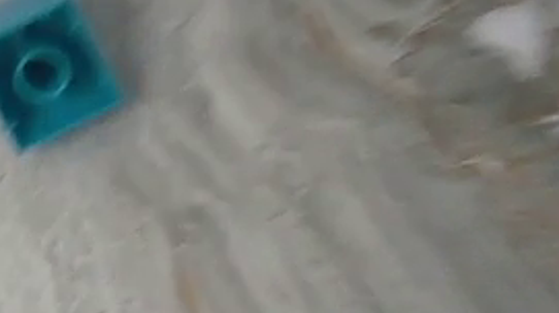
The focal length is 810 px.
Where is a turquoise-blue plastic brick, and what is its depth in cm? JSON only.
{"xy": [29, 48], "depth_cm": 20.5}
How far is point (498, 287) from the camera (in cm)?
20.8
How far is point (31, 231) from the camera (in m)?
0.222
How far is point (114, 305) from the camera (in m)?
0.216
